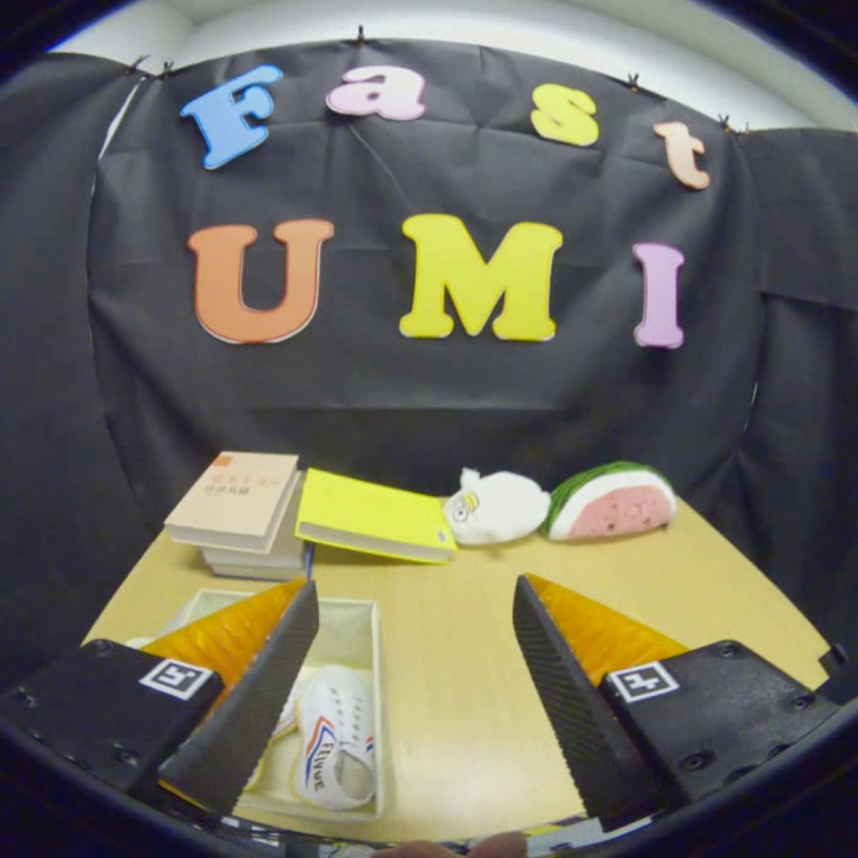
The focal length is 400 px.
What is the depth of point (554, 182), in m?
0.722
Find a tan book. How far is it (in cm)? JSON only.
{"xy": [228, 513], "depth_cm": 51.4}
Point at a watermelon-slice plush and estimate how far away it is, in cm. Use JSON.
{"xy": [612, 501], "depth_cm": 66.6}
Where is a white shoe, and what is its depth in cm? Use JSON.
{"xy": [348, 711], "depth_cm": 30.0}
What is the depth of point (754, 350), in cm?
88.1
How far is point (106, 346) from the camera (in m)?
0.701
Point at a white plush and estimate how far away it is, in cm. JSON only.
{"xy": [496, 509], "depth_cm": 64.6}
